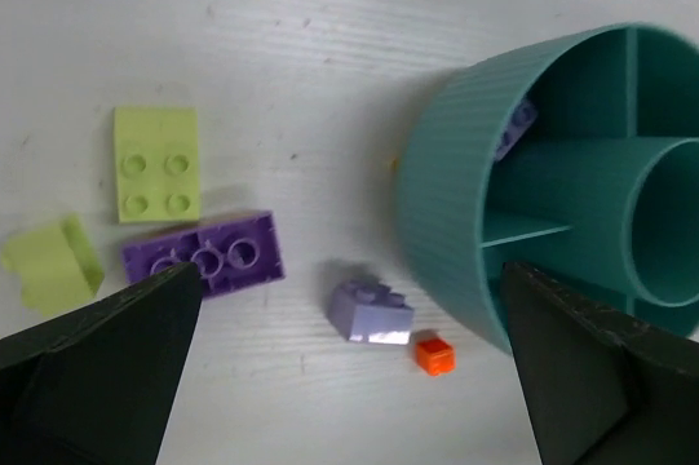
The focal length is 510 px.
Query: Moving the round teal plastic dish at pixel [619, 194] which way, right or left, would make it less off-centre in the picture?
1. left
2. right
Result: 1.
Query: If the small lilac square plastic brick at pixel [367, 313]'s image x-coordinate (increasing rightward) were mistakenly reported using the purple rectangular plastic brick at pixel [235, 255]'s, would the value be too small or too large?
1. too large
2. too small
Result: 2.
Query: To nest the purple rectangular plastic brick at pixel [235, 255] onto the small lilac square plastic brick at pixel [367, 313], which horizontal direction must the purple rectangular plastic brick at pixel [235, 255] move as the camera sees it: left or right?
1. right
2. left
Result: 1.
